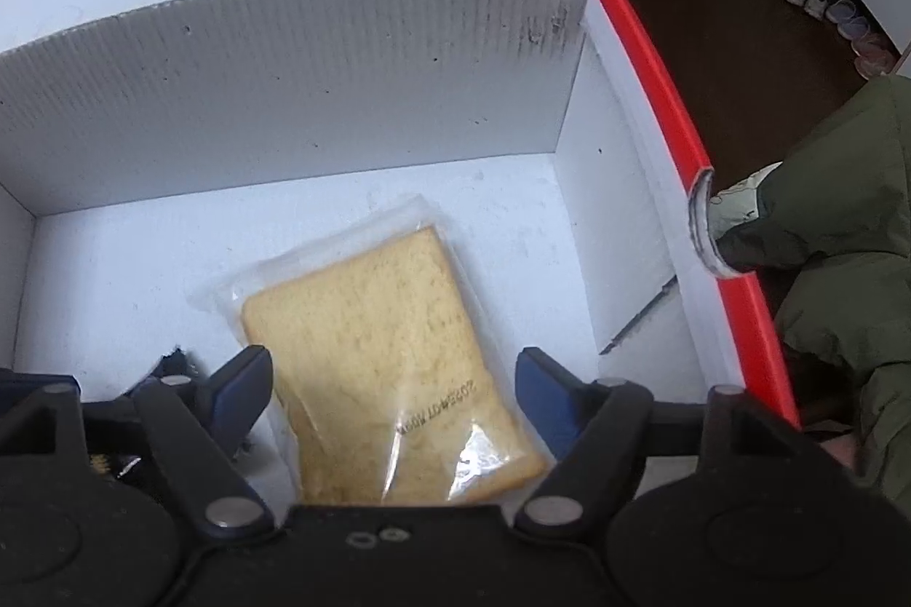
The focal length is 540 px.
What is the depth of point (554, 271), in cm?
21.7
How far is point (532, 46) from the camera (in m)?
0.19
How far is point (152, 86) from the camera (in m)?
0.19
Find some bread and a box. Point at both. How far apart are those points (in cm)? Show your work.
Bread: at (389, 397), depth ≈ 17.0 cm
Box: at (65, 196), depth ≈ 23.3 cm
Difference across the image ≈ 17.7 cm
Depth difference = 23.3 - 17.0 = 6.3 cm
Distance = sqrt(difference across the image^2 + depth difference^2) = sqrt(17.7^2 + 6.3^2) = 18.8 cm
